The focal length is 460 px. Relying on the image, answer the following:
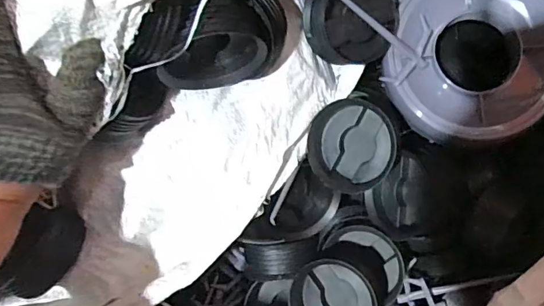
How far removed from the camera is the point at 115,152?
1.241ft

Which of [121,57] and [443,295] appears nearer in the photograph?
[121,57]

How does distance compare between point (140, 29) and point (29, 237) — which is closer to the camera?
point (140, 29)

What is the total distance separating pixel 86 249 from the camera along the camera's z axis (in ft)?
1.24

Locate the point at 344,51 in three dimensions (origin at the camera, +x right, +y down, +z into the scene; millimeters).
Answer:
(62, -83, 369)

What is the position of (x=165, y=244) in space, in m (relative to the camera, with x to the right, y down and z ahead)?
(-0.082, 0.074, 0.392)

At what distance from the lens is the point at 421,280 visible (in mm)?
395

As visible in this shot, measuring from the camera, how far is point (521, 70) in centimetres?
35.1

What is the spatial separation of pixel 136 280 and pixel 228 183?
112 millimetres

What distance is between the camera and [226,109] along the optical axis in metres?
0.37

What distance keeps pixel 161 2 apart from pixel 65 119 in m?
0.09

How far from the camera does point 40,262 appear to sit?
38.2 cm

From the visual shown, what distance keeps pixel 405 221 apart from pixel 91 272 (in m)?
0.26

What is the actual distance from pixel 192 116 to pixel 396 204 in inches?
7.42

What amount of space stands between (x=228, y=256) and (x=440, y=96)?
0.26 m

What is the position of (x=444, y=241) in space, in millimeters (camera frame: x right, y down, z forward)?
(158, 80, 396)

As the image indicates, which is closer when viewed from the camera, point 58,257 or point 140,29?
point 140,29

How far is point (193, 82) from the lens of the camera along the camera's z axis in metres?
0.36

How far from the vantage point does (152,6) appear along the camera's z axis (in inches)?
11.03

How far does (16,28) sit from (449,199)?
1.117 feet

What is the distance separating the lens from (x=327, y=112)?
372 mm
